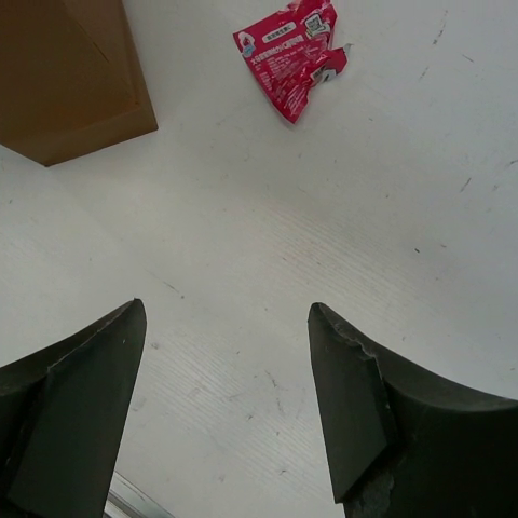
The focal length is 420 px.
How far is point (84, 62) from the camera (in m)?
0.262
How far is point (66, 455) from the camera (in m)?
0.086
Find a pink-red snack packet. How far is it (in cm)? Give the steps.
Position in the image: (288, 54)
Edges: (258, 81), (331, 41)
Apparent size = √((331 - 258)² + (81 - 41)²) = 83 px
True size ≈ 6.8 cm
Distance from the camera = focal length · true size / apparent size = 420 · 6.8 / 83 = 34.4 cm
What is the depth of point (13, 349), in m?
0.374
